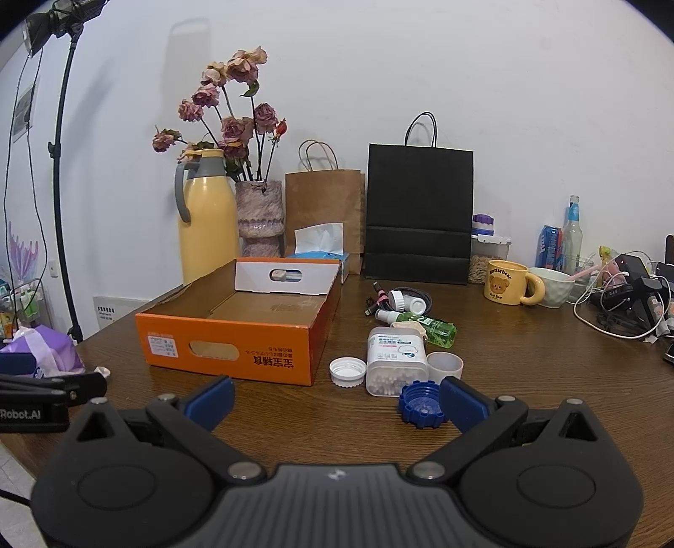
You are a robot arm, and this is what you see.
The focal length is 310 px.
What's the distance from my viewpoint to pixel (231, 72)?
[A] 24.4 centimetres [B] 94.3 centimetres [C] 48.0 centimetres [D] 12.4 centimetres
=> C
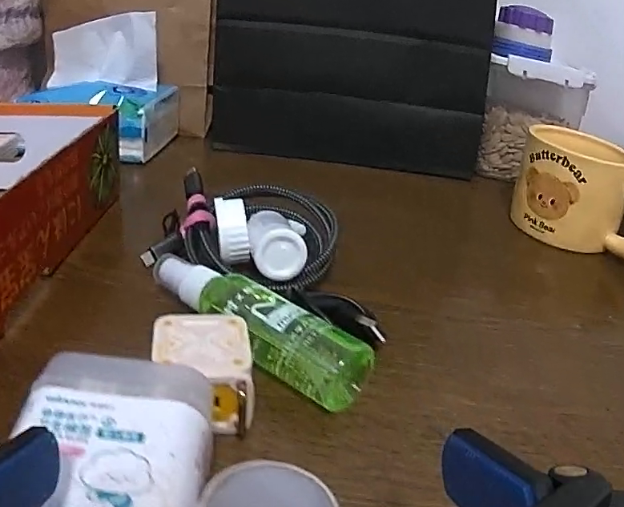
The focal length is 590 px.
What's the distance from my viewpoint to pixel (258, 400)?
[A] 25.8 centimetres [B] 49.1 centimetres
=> A
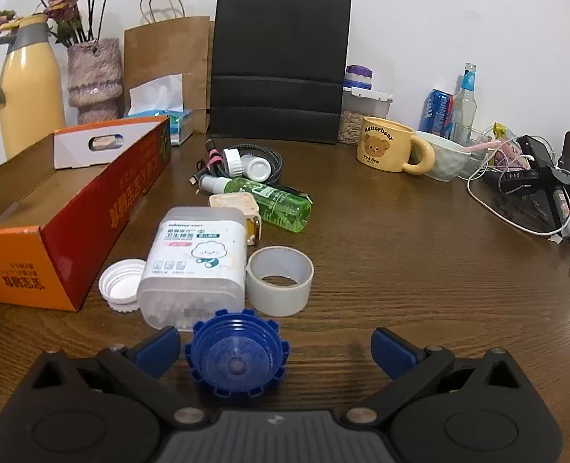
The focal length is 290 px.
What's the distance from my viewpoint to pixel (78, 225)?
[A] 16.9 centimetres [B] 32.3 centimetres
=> A
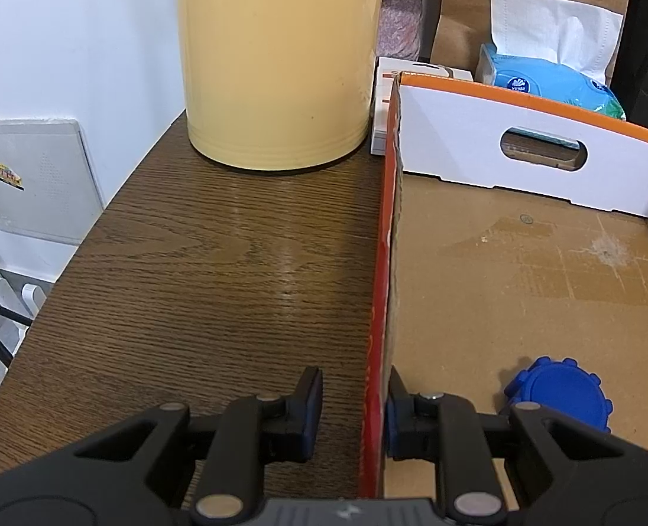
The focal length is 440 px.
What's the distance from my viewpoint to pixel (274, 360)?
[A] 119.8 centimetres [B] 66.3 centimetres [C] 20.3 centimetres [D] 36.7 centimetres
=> C
